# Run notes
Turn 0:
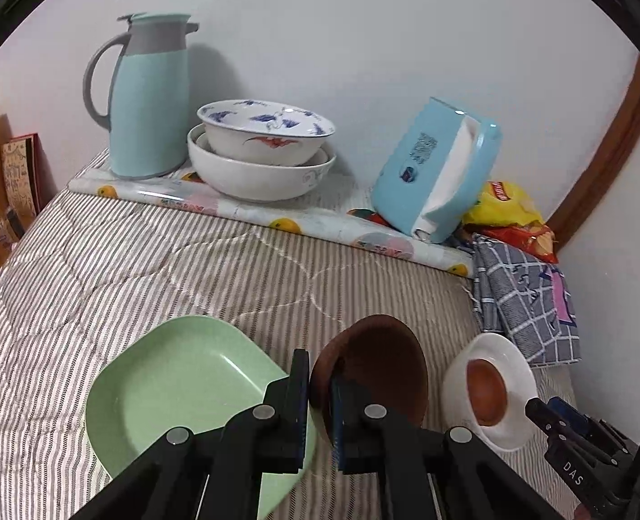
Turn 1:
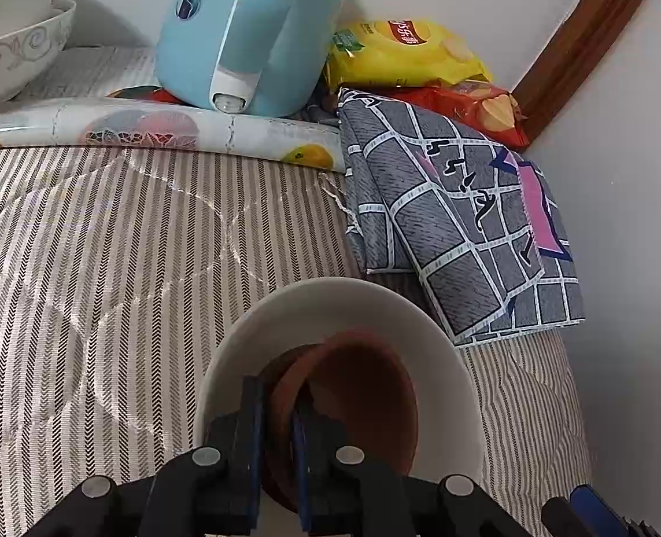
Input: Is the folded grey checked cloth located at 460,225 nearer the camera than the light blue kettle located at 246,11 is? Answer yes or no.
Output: No
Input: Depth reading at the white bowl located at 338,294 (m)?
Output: 0.143 metres
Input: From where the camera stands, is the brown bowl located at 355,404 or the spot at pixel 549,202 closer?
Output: The brown bowl located at 355,404
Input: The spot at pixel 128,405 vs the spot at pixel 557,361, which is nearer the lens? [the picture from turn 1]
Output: The spot at pixel 128,405
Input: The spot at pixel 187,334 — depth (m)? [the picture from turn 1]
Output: 0.161 metres
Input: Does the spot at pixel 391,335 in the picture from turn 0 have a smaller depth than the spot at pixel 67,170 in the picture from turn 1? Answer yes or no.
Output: Yes
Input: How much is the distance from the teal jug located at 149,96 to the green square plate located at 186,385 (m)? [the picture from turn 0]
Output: 0.331 metres
